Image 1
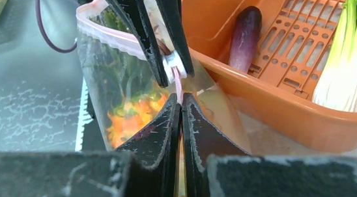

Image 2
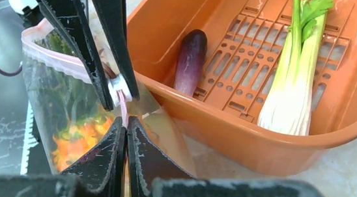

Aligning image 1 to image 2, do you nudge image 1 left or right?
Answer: Left.
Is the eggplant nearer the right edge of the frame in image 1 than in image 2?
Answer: Yes.
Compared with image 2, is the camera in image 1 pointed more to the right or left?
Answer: Left.
